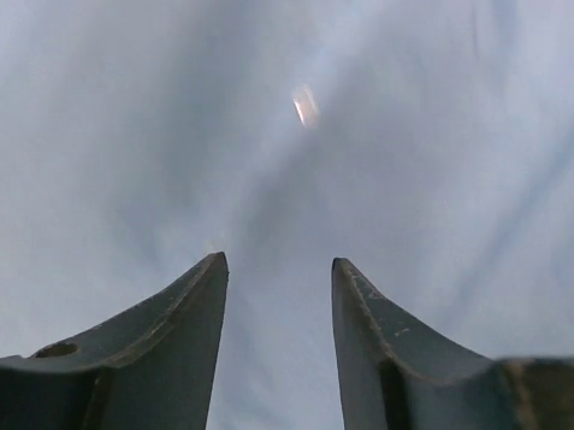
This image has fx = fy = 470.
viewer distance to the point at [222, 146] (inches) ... 9.7
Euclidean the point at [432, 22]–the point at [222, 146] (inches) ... 5.0
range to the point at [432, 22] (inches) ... 9.6
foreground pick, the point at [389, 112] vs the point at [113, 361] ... point at [113, 361]
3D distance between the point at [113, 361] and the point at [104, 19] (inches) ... 8.6
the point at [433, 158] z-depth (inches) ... 9.9
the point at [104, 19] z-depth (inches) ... 9.4
